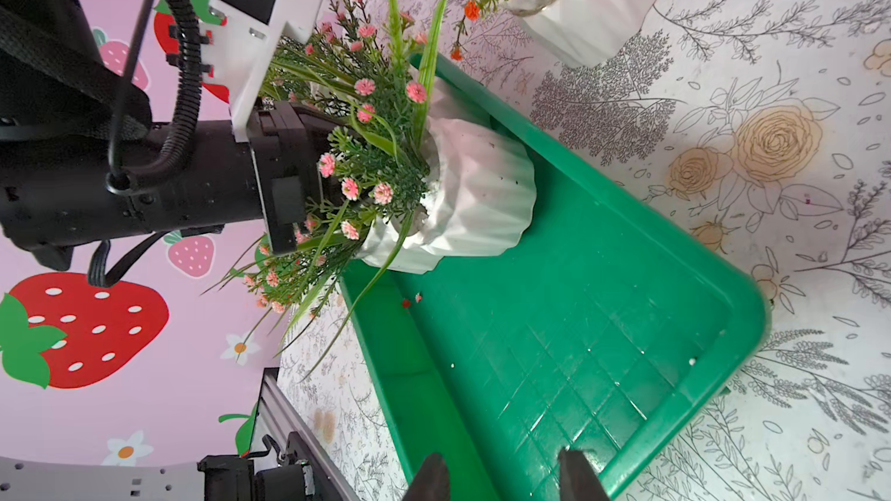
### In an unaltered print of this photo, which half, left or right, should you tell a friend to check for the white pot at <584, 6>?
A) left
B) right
B) right

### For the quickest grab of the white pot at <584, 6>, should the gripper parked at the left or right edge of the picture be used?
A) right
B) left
A) right

